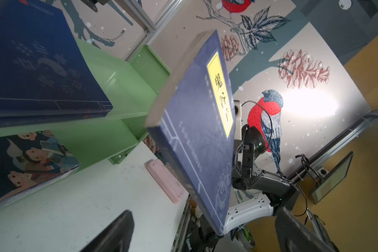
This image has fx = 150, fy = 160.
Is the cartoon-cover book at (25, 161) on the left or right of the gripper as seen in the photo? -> left
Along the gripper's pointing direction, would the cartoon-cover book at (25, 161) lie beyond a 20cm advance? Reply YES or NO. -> NO
